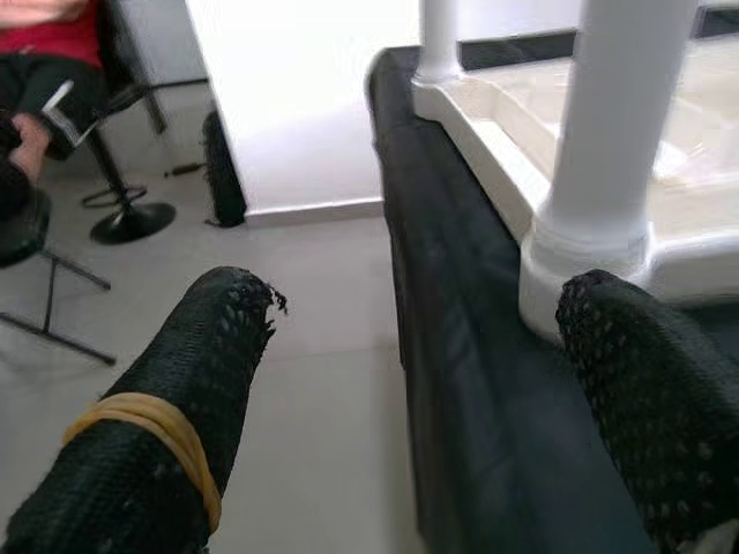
* **pixel (419, 180) or pixel (601, 409) farther away:** pixel (419, 180)
* **lens-to-pixel (210, 285) distance:** 0.085 metres
* **camera-to-pixel (254, 328) distance:** 0.086 metres
